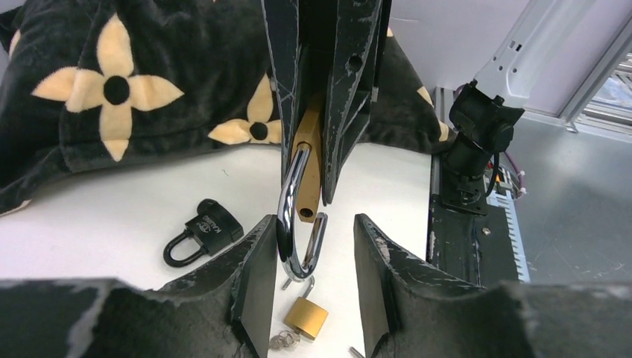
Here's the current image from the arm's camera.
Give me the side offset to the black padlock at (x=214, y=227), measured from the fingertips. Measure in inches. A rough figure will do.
5 inches to the left to line up with the black padlock at (x=214, y=227).
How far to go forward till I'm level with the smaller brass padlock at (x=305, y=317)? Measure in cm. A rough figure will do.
Still 2 centimeters.
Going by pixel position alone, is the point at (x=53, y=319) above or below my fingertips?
The point at (x=53, y=319) appears below the fingertips in the photo.
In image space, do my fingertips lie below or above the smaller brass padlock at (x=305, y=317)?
The fingertips appear above the smaller brass padlock at (x=305, y=317) in the frame.
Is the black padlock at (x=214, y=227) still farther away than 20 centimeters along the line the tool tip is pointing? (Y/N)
N
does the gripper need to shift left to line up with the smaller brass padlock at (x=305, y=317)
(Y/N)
Y
